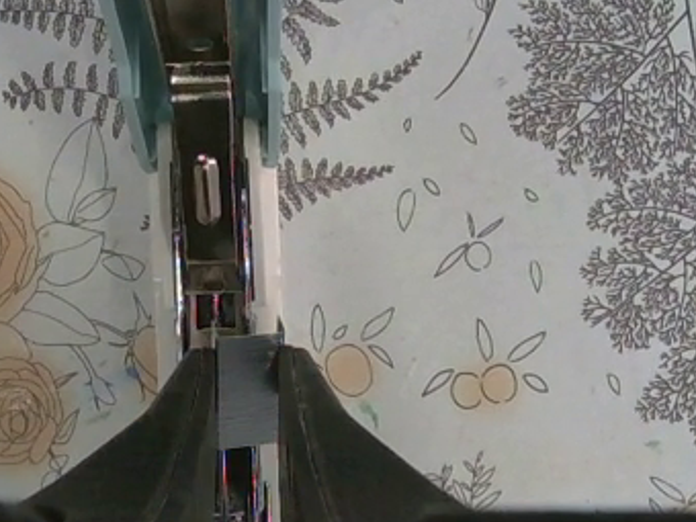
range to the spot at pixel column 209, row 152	0.148 metres
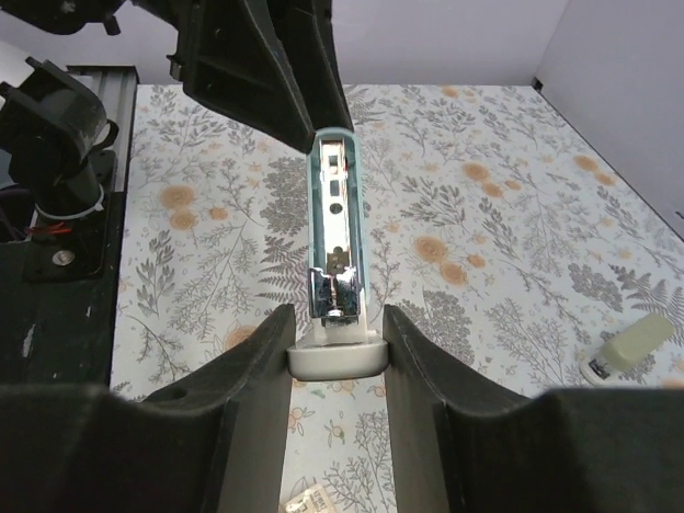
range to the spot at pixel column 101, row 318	0.395 metres
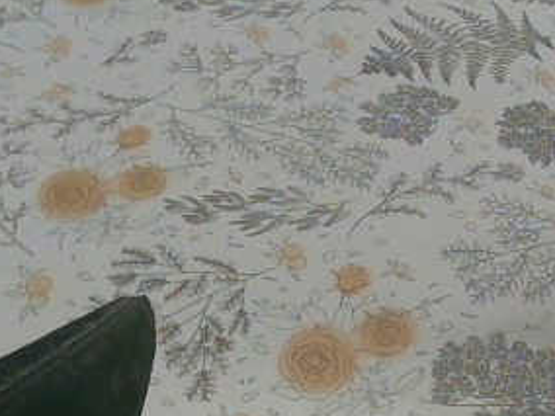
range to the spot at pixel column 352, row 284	0.431 metres
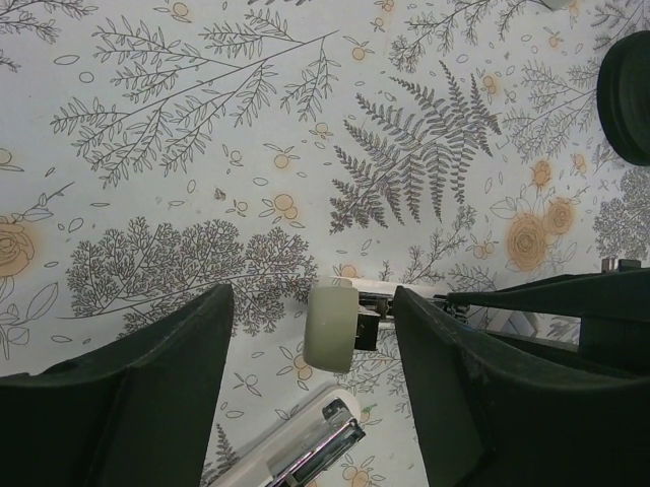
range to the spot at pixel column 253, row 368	0.230 metres
